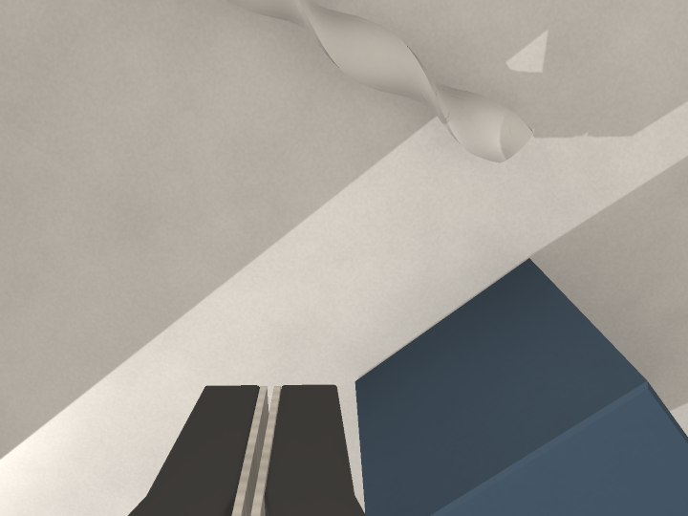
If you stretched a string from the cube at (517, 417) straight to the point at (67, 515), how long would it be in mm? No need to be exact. roughly 133 millimeters
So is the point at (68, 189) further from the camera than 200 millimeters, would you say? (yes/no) no
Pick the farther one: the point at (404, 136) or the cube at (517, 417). the point at (404, 136)
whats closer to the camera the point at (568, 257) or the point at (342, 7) the point at (342, 7)
